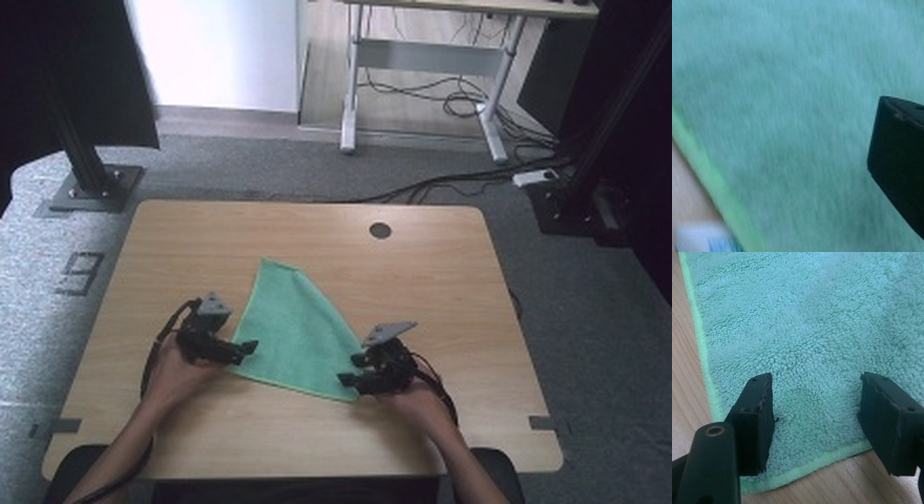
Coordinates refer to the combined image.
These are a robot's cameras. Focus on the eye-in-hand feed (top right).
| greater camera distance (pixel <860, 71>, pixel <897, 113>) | pixel <860, 71> |
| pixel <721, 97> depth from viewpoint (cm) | 12.8 |
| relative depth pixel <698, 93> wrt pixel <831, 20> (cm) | -3.2 |
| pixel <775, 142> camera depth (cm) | 12.5 |
